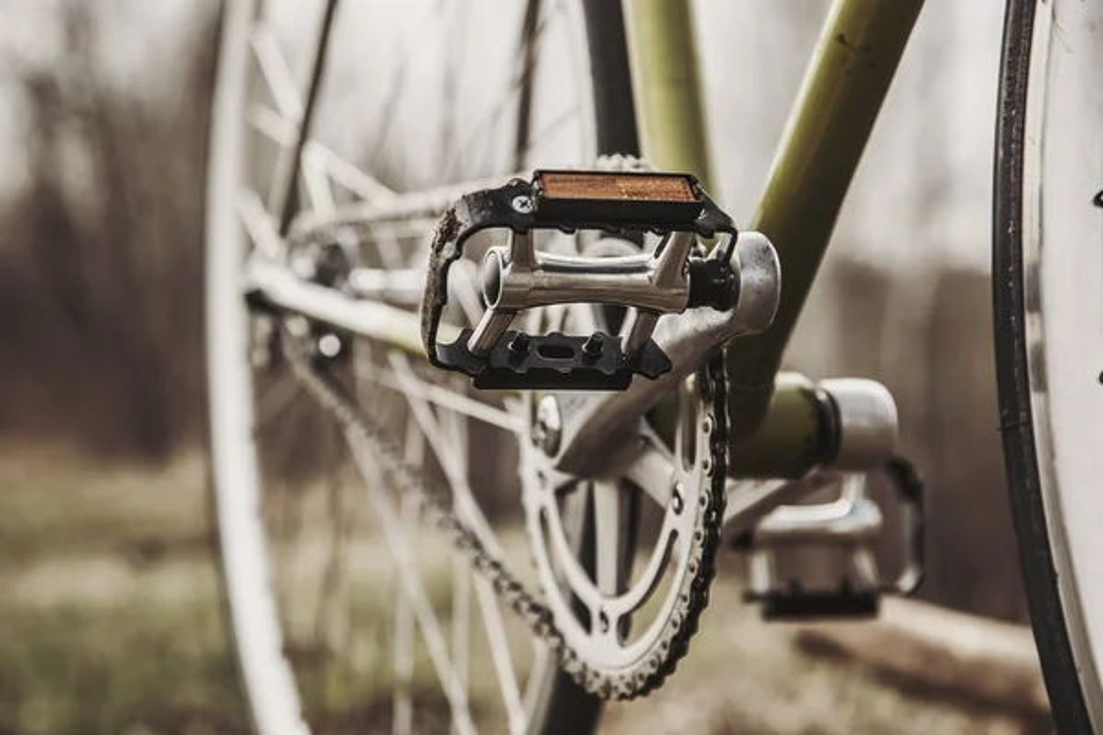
How far are the silver metal part seen at 684,355 and the bicycle chain seen at 500,572 from each other in inches?
12.1 in
What is the distance between the camera and the bicycle chain seen at 500,572 in inches?
48.5 in
So how far away from us is the silver metal part seen at 684,355 in this picture in inches?
38.1 in
